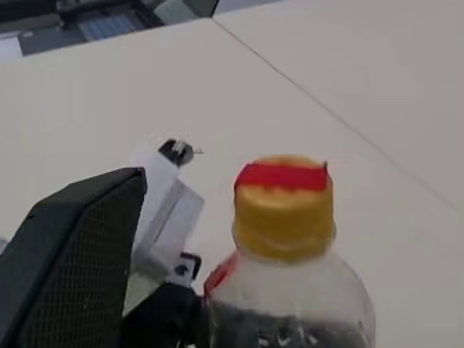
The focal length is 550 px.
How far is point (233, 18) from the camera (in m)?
0.722
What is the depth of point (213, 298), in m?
0.184
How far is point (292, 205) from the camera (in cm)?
15.4
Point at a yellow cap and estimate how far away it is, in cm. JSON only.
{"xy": [283, 190], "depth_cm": 15.9}
